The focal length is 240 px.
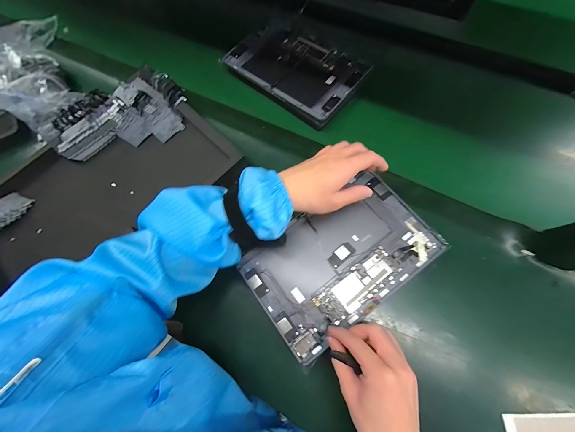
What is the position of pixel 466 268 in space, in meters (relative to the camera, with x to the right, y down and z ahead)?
(0.263, 0.077, 0.355)

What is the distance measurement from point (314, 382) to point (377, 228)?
0.24 m

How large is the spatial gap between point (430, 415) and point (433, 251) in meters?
0.21

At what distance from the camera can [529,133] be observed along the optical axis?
0.55 meters

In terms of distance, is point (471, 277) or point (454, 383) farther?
point (471, 277)

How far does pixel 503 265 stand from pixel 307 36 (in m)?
0.55

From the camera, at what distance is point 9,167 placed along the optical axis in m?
0.50

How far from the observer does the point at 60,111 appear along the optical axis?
0.44 metres

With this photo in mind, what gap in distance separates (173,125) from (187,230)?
0.27 metres

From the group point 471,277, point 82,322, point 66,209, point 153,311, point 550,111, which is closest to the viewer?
point 82,322

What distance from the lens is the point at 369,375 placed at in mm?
238

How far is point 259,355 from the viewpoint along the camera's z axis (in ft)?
1.22

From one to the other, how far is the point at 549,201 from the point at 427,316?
0.30 meters

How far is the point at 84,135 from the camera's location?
427 mm

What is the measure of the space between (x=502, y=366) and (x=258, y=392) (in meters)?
0.33

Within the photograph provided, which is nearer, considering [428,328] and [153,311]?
[153,311]

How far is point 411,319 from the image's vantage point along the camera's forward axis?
0.34 meters

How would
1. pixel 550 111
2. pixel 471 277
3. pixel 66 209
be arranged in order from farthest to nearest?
pixel 550 111, pixel 66 209, pixel 471 277

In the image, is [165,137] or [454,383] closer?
[454,383]

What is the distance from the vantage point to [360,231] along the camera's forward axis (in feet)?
1.18

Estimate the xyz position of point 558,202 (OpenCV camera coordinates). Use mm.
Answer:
(447, -22, 399)

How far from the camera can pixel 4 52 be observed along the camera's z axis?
48.3cm

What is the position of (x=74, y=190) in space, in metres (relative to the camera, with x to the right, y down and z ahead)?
(-0.392, -0.046, 0.445)
